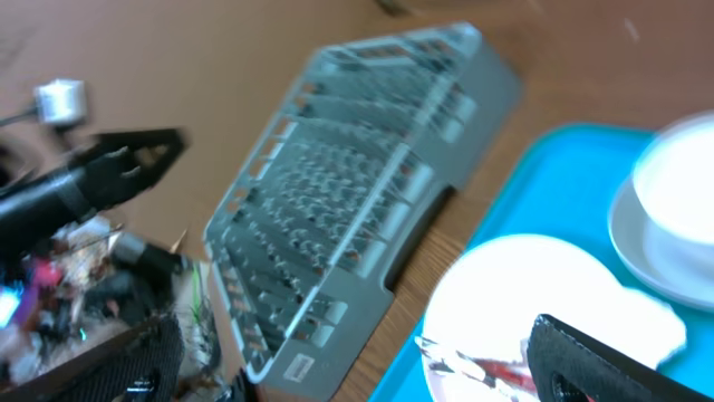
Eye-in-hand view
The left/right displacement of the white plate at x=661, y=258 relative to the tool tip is 0.216 m to the right.
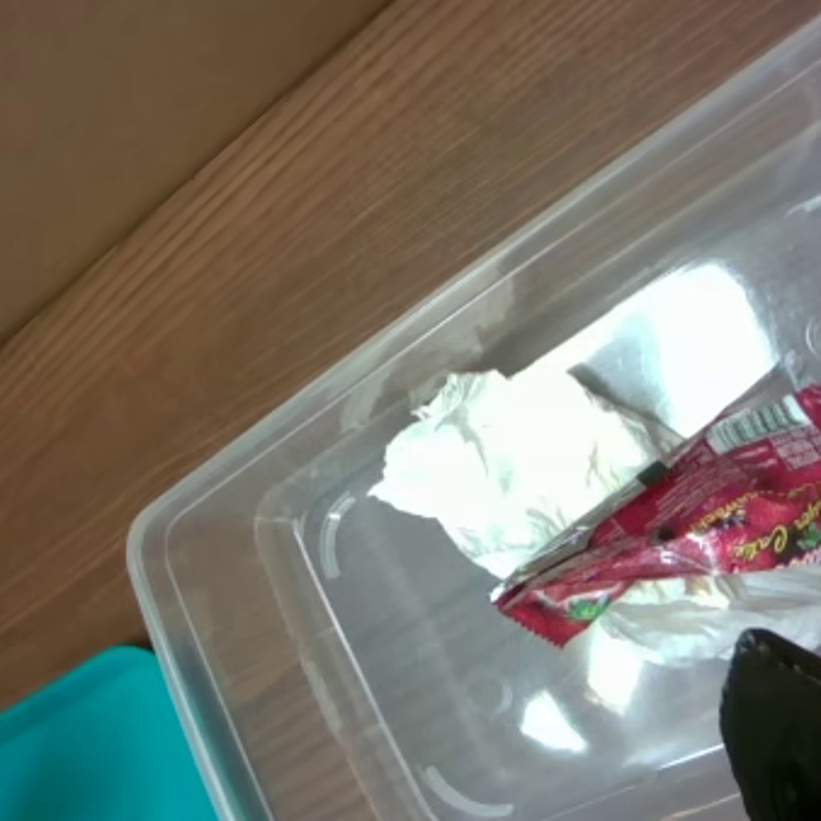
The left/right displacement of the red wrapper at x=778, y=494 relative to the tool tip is 0.137 m to the right.
